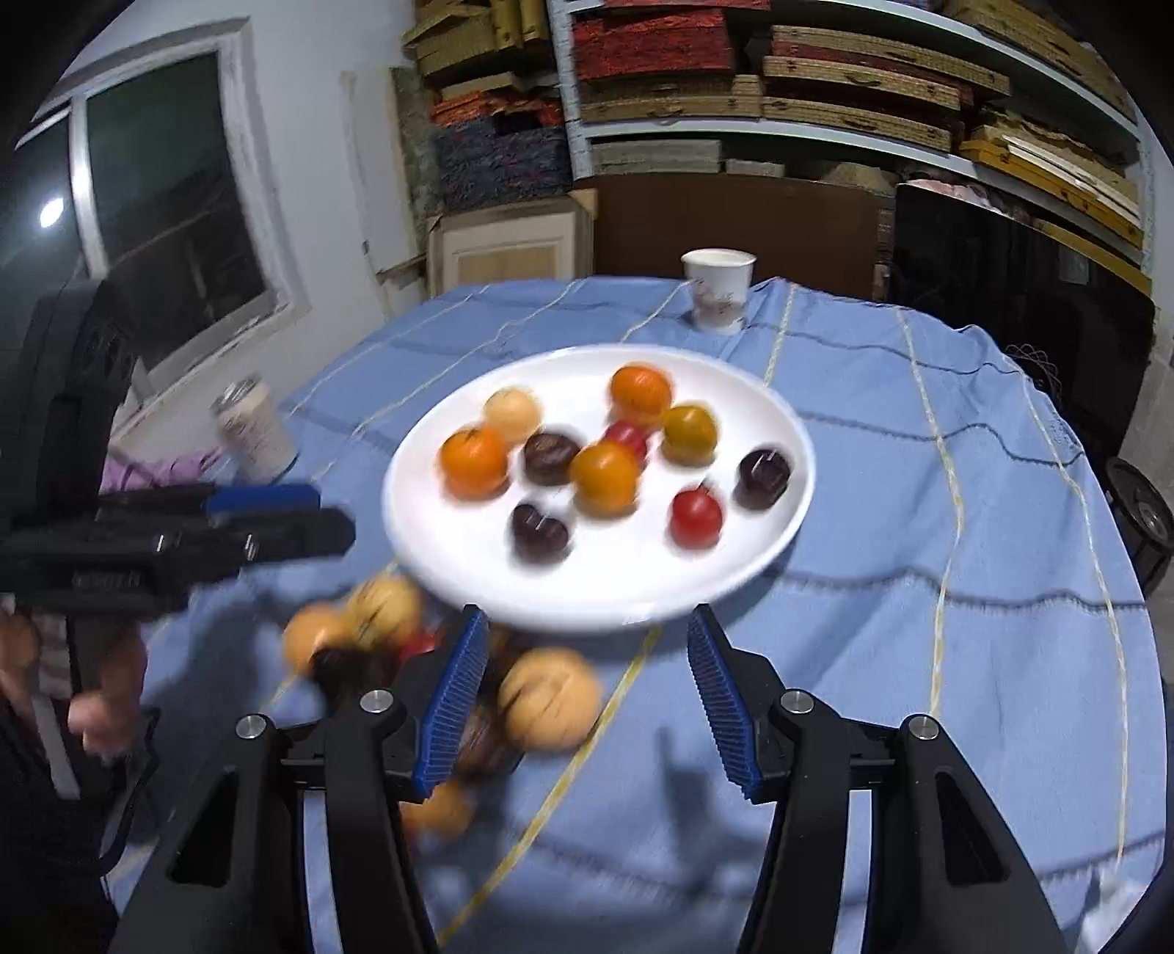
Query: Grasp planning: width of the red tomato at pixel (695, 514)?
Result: 27 millimetres
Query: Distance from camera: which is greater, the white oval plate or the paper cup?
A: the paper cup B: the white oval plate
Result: A
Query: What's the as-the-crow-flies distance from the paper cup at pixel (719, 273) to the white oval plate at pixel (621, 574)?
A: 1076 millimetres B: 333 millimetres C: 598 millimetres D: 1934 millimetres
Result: B
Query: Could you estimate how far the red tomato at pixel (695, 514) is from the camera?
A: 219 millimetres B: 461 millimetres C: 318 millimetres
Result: A
